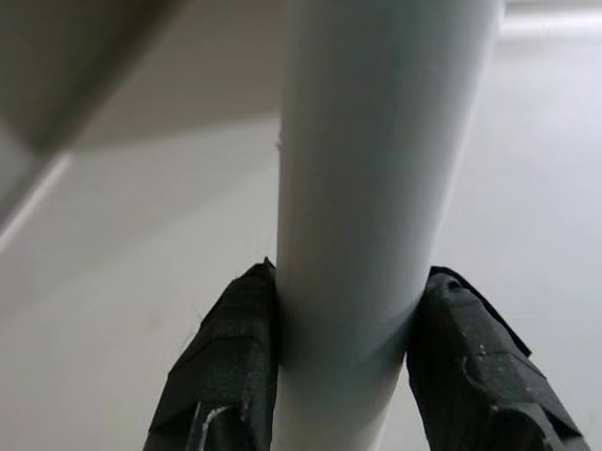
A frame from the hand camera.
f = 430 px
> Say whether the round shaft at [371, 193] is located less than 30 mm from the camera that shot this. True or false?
False.
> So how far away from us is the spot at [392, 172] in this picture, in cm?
6 cm.
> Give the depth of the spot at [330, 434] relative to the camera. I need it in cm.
9 cm.
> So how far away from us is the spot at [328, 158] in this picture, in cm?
6 cm.
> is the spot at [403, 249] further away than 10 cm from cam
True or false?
False.
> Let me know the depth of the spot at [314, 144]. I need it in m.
0.06 m.
